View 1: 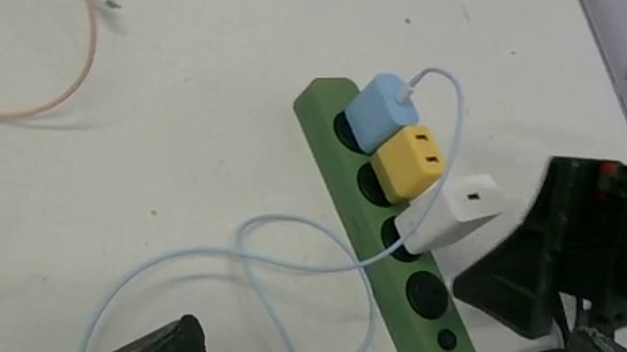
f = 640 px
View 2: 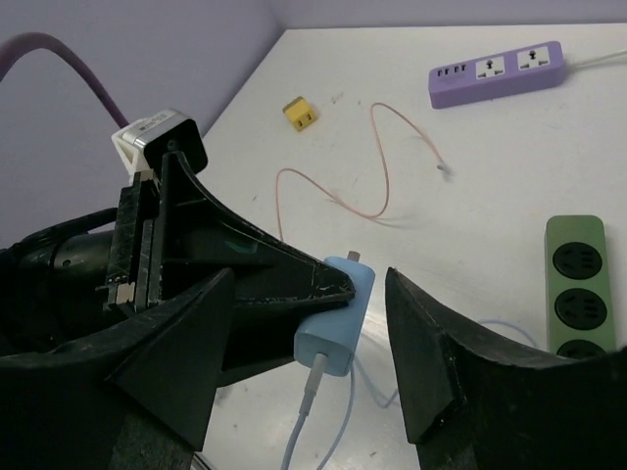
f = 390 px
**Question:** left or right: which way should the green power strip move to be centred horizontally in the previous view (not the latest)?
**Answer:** Left

